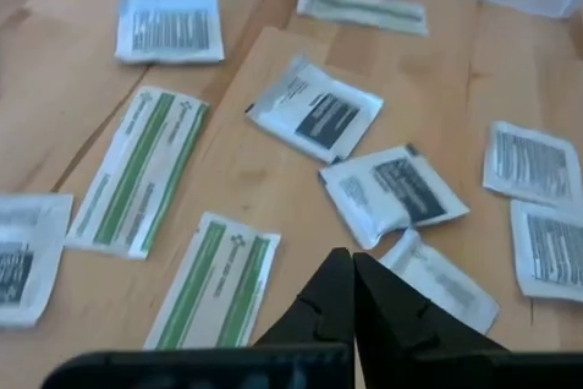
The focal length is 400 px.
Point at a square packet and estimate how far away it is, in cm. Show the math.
Position in the image: (318, 111)
Edge pixels: (273, 84), (360, 136)
Apparent span = sqrt((360 - 273)**2 + (136 - 84)**2) = 101 px
Actual span ~ 5.6 cm
Distance = focal length * actual span / apparent span = 400 * 5.6 / 101 = 22.2 cm
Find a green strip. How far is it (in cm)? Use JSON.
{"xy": [147, 142], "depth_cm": 18.4}
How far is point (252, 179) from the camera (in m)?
0.183
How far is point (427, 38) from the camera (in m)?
0.262
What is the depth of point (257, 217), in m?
0.173
